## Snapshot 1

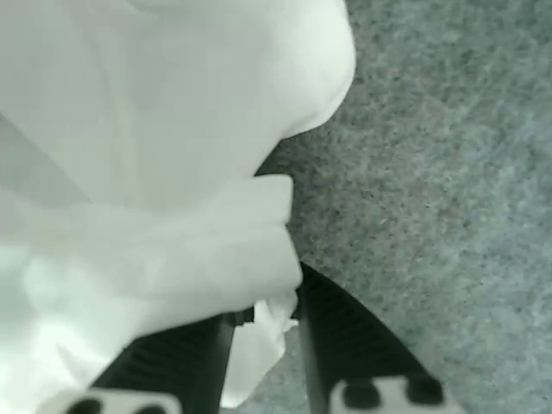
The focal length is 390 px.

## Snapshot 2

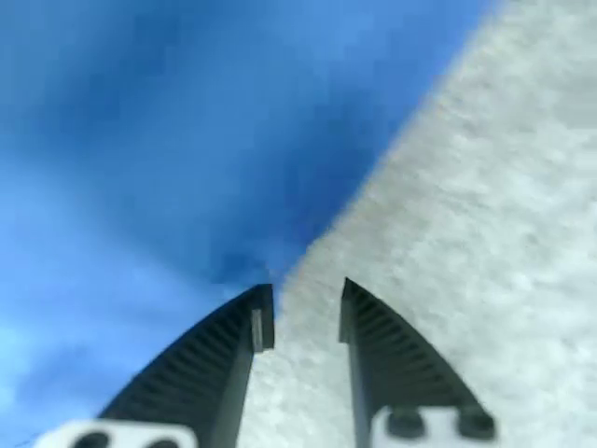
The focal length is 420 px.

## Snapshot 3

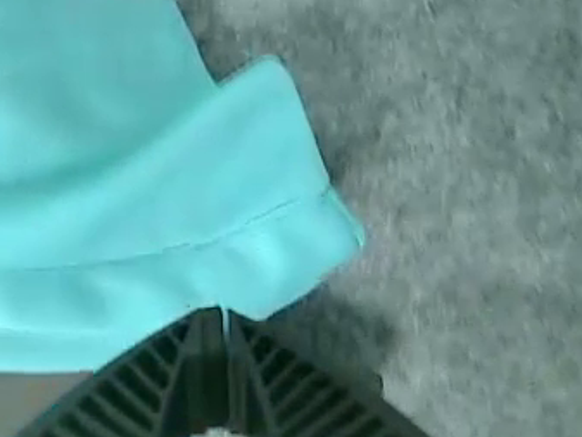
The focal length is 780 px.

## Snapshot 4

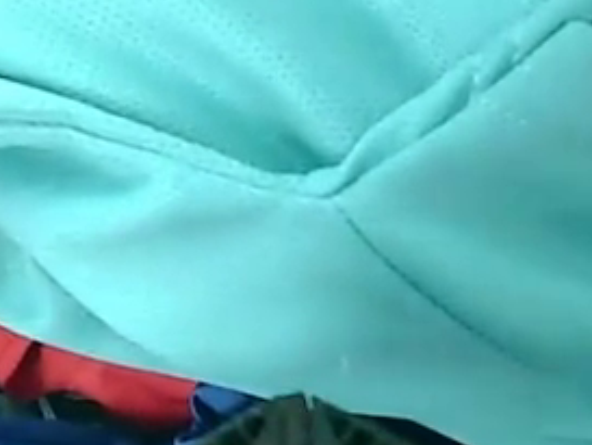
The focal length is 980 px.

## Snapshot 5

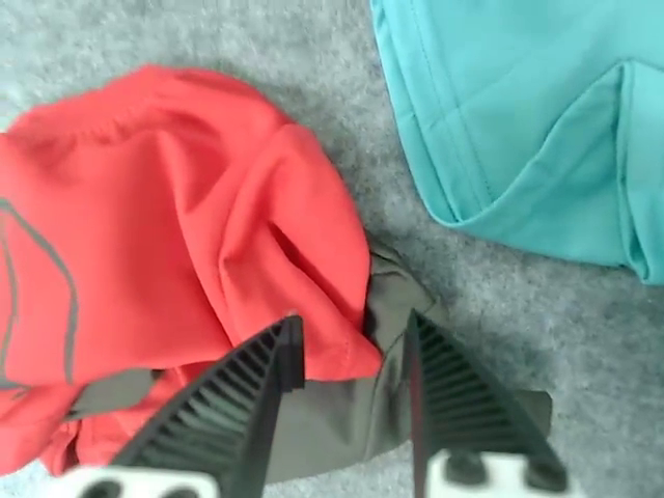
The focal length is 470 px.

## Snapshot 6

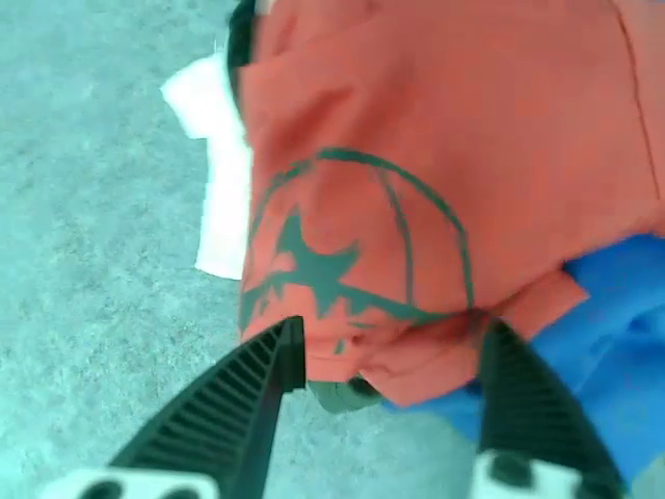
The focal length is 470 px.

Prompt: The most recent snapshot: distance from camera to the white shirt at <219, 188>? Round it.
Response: 27 centimetres

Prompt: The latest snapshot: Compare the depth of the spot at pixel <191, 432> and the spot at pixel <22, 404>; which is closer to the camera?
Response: the spot at pixel <191, 432>

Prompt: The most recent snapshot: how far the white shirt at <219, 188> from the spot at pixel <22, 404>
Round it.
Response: 19 centimetres

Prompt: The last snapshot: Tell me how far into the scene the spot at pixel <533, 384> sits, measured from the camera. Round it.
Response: 10 centimetres

